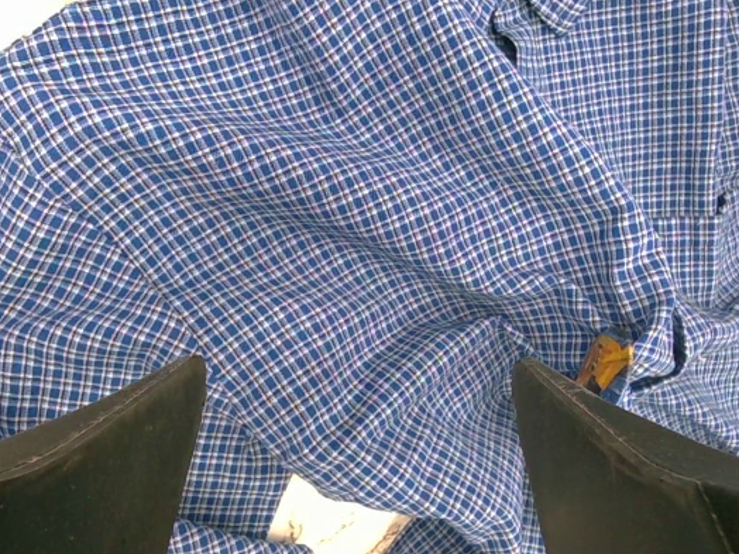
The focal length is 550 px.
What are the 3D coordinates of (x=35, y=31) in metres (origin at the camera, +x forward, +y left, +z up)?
(0.203, 0.120, 0.088)

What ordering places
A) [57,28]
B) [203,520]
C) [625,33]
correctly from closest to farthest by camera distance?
[57,28], [203,520], [625,33]

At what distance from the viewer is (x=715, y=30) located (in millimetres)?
277

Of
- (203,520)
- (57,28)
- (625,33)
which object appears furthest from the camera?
(625,33)

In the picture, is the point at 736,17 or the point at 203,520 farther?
the point at 736,17

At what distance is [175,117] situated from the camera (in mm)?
211

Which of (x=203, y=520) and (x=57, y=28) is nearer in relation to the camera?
(x=57, y=28)

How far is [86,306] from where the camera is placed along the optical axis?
219mm

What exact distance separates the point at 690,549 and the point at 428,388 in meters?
0.181

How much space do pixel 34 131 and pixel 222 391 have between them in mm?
116

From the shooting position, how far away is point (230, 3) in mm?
230

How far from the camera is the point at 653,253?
23.2cm

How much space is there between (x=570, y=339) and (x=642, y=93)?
0.146m

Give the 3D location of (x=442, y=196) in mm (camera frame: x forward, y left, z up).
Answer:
(240, -31, 34)

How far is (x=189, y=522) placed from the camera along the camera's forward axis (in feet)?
0.750

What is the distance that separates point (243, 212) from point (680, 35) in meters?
0.239

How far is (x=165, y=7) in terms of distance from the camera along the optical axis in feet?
0.719

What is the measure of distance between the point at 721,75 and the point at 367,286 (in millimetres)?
214

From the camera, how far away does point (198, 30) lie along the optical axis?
0.740 feet

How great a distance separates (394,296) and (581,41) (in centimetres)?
16.6

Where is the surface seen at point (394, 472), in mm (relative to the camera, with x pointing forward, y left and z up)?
(226, -10, -81)

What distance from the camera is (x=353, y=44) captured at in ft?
0.744

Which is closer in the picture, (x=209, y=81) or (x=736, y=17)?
(x=209, y=81)
